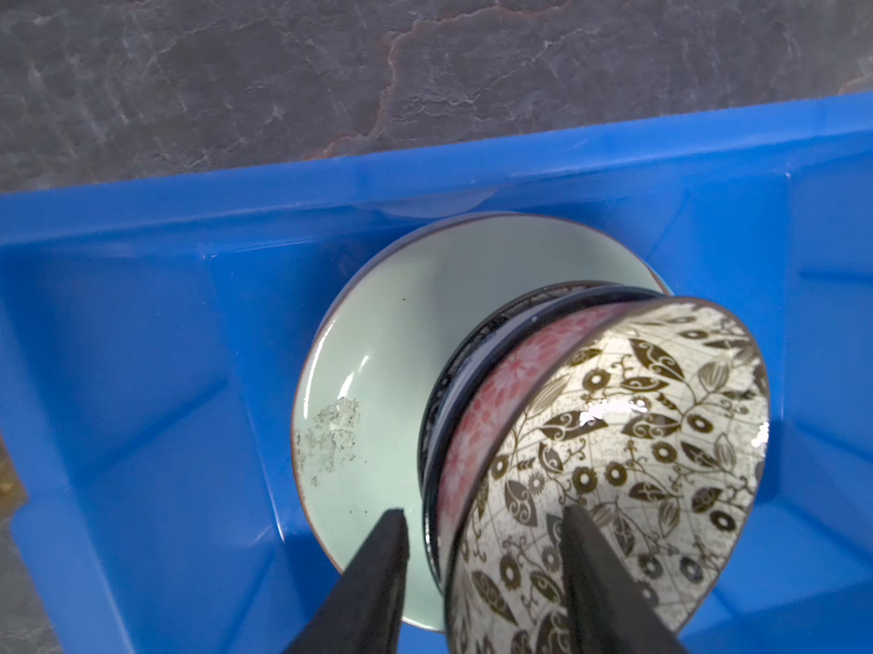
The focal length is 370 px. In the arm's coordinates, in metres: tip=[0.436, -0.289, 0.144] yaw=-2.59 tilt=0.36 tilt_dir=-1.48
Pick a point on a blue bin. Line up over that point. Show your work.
Blue bin: at (138, 301)
Spot straight below the gripper: (437, 383)
Gap right in the picture ≈ -0.115 m
Gap up in the picture ≈ 0.052 m
Picture right, in the arm's axes = (cos(yaw), sin(yaw)) = (cos(-2.59), sin(-2.59)) = (-0.852, -0.524)
Picture up, in the arm's axes = (-sin(yaw), cos(yaw)) = (0.524, -0.852)
Move = gap right × picture right + gap up × picture up = -0.115 × (-0.852, -0.524) + 0.052 × (0.524, -0.852) = (0.125, 0.016) m
Target = tip + move = (0.436, -0.289) + (0.125, 0.016) = (0.561, -0.273) m
Length of the move = √(0.125² + 0.016²) = 0.126 m
Lined up to begin with (within 0.02 m)? 0.126 ≥ 0.02, so no
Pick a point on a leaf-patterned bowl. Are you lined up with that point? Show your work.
Leaf-patterned bowl: at (636, 432)
Spot straight below the gripper: (437, 383)
Gap right in the picture ≈ 0.075 m
Gap up in the picture ≈ 0.001 m
Picture right, in the arm's axes = (cos(yaw), sin(yaw)) = (cos(-2.59), sin(-2.59)) = (-0.852, -0.524)
Picture up, in the arm's axes = (-sin(yaw), cos(yaw)) = (0.524, -0.852)
Move = gap right × picture right + gap up × picture up = 0.075 × (-0.852, -0.524) + 0.001 × (0.524, -0.852) = (-0.063, -0.040) m
Target = tip + move = (0.436, -0.289) + (-0.063, -0.040) = (0.373, -0.329) m
Length of the move = √((-0.063)² + (-0.040)²) = 0.075 m
Lined up (within 0.02 m)? 0.075 ≥ 0.02, so no
